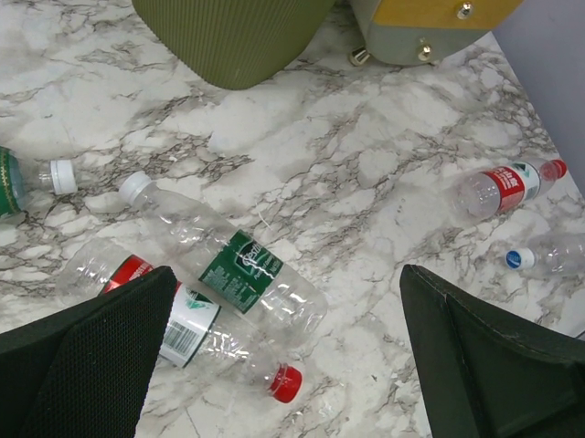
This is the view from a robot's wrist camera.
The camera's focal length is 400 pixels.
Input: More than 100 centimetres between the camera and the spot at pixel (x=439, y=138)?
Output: Nope
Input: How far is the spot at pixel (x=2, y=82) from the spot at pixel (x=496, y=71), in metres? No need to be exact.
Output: Straight line: 0.74 metres.
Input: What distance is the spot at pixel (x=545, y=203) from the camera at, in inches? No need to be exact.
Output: Somewhere near 25 inches.
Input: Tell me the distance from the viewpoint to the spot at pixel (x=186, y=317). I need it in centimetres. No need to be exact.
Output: The depth is 33 centimetres.
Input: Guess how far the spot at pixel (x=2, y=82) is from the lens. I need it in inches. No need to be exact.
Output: 16 inches or so.
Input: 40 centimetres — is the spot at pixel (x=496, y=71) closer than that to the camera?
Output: Nope
